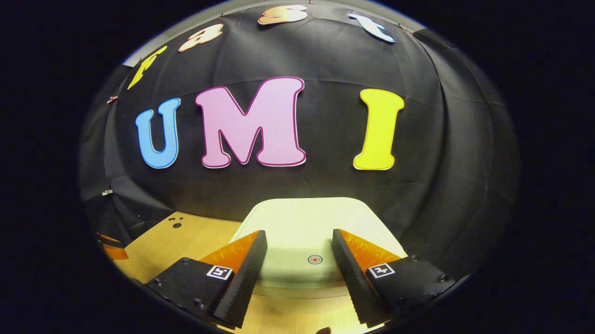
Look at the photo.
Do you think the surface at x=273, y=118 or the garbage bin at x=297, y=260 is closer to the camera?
garbage bin at x=297, y=260
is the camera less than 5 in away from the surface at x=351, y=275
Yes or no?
yes
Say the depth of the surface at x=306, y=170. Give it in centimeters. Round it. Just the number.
46
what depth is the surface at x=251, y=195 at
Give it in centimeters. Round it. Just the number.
51
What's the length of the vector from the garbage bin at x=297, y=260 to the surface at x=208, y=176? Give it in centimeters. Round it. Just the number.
48
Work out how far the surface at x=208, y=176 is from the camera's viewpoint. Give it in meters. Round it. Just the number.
0.47
